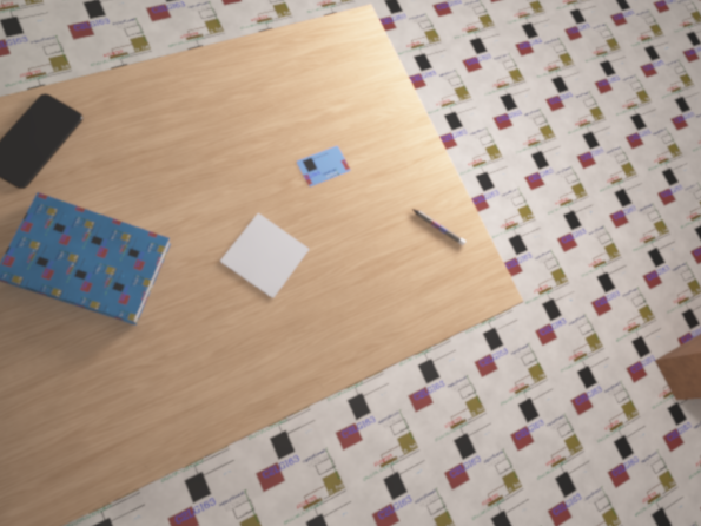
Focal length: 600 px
Please tell me the depth of the phone located at column 32, row 140 as seen from the camera. In cm, please.
Answer:
97.5 centimetres from the camera.
Say the depth of the book located at column 84, row 258. In cm, please.
Answer:
About 92.0 centimetres.
What's the distance from my viewpoint to the pen located at column 440, row 227, in cm?
Answer:
Looks like 109.0 centimetres.
How much depth separates pixel column 80, row 248 from pixel column 13, row 12, in cm?
Answer:
I'd say 110.4 centimetres.
Find the depth of the card located at column 323, row 165. In cm, please.
Answer:
108.3 centimetres.
Next: depth of pixel column 488, row 500 minus depth of pixel column 35, row 172. In cm, please.
Answer:
My estimate is 96.0 centimetres.
